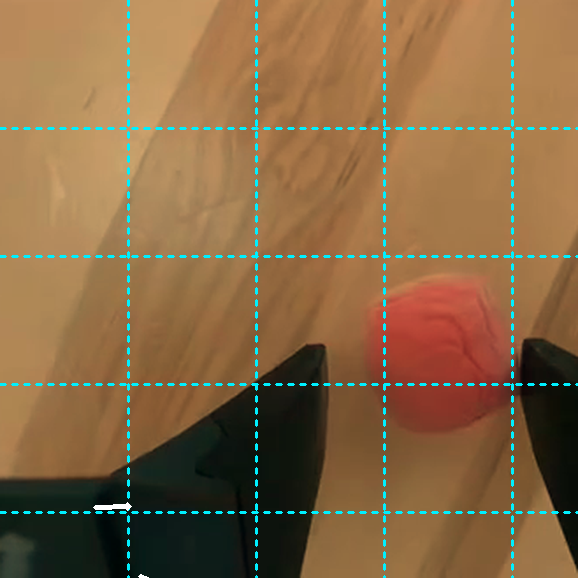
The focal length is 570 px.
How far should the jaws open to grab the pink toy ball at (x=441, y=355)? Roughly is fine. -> Looks like 30 mm.
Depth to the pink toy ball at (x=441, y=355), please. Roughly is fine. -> Roughly 114 mm.
